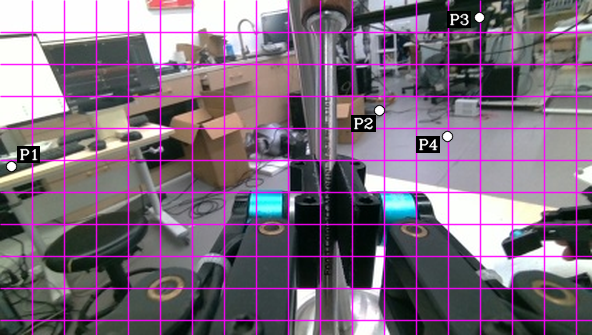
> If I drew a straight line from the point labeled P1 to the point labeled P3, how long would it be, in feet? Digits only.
13.7
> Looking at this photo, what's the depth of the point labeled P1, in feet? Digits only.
3.8
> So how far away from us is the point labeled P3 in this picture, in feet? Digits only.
11.0
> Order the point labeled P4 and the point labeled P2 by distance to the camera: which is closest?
point labeled P4
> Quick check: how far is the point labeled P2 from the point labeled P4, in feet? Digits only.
3.8
